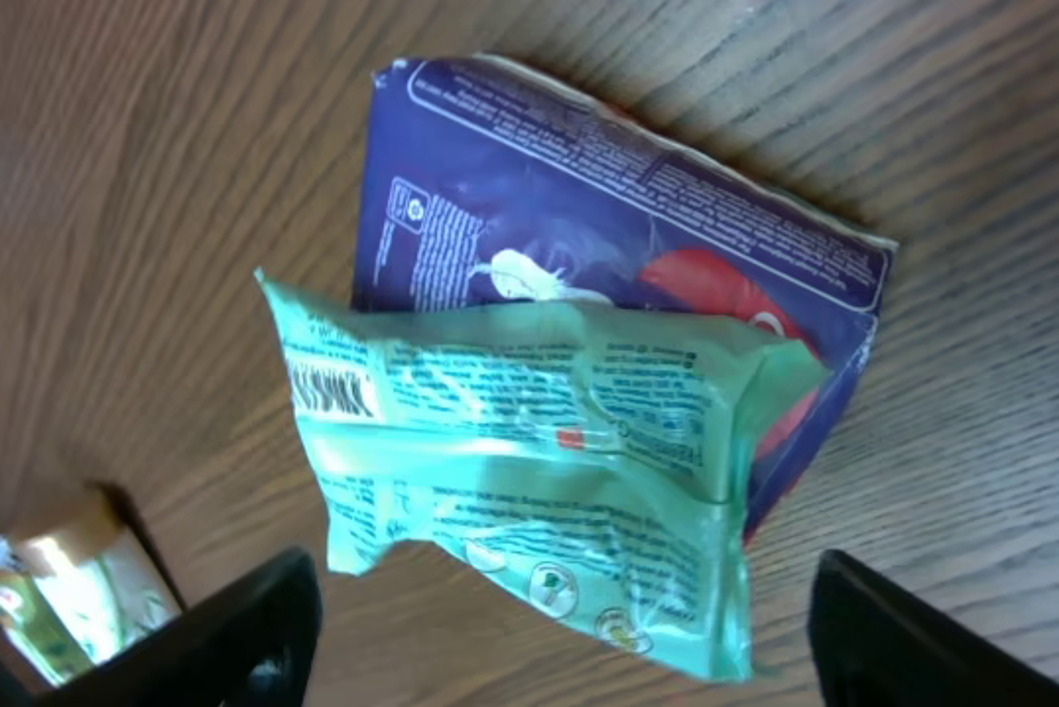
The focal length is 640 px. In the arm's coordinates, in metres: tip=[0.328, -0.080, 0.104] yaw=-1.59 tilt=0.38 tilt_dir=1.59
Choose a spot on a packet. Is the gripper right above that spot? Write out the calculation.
Packet: at (530, 432)
Spot straight below the gripper: (627, 460)
Offset right in the image ≈ -0.020 m
Offset up in the image ≈ 0.002 m
Image right, in the arm's axes = (cos(yaw), sin(yaw)) = (cos(-1.59), sin(-1.59)) = (-0.019, -1.000)
Image up, in the arm's axes = (-sin(yaw), cos(yaw)) = (1.000, -0.019)
Move = offset right * image right + offset up * image up = -0.020 * (-0.019, -1.000) + 0.002 * (1.000, -0.019) = (0.002, 0.020) m
Goal = tip + move = (0.328, -0.080) + (0.002, 0.020) = (0.330, -0.060) m
Distance to move = sqrt(0.002^2 + 0.020^2) = 0.02010 m
Lined up (within 0.02 m)? 0.02010 >= 0.02, so no
